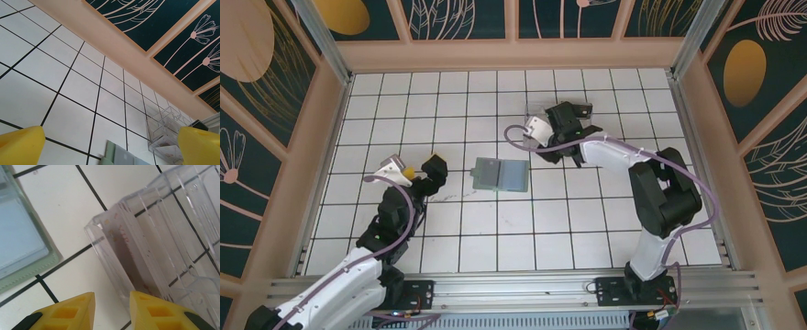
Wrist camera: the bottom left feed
From the fingertips, the distance to the card at pixel (132,258) comes to 3.9 cm.
